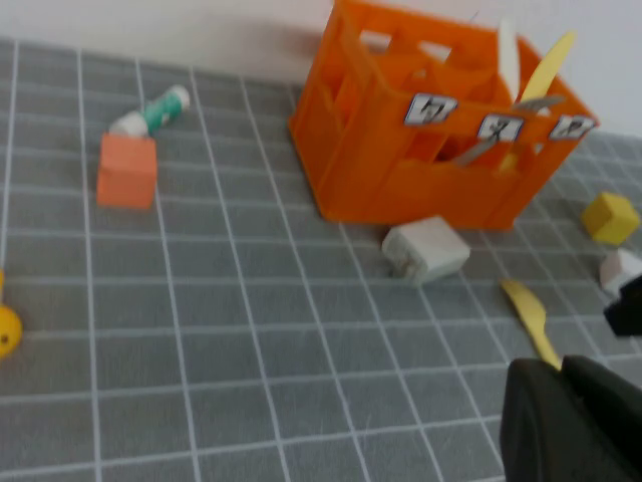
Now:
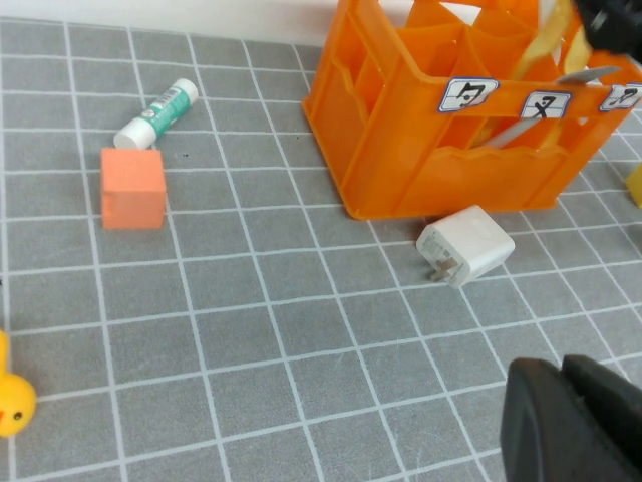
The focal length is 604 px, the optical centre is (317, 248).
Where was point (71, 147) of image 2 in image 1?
[74, 135]
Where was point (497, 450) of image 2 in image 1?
[440, 424]
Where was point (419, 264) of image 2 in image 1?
[383, 264]
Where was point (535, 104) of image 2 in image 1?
[490, 126]
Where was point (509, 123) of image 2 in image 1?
[469, 144]
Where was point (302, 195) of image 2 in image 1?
[281, 195]
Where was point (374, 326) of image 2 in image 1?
[337, 309]
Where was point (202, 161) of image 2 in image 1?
[191, 158]
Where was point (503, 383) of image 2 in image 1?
[451, 369]
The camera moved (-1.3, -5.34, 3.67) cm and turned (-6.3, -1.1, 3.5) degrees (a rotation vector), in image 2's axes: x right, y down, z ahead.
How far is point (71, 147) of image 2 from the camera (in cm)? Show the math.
Match in image 1: (74, 135)
Lens distortion: small
Without the rotation = (74, 135) rotated by (6.3, 1.1, -3.5) degrees = (73, 81)
Parallax in y = 81 - 147 = -66 px
Pixels from centre = 81 - 248 = -167 px
Depth = (focal length * move down - pixels from centre * move ahead) / parallax = (604 * (-5.34) - (-167) * 3.67) / (-66) = (-3225.36 - (-612.89)) / (-66) = -2612.47 / (-66) = 39.6 cm
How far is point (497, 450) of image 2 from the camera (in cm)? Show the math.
Match in image 1: (440, 424)
Lens distortion: small
Without the rotation = (440, 424) rotated by (6.3, 1.1, -3.5) degrees = (457, 347)
Parallax in y = 347 - 450 = -103 px
Pixels from centre = 347 - 248 = 99 px
Depth = (focal length * move down - pixels from centre * move ahead) / parallax = (604 * (-5.34) - 99 * 3.67) / (-103) = (-3225.36 - 363.33) / (-103) = -3588.69 / (-103) = 34.8 cm
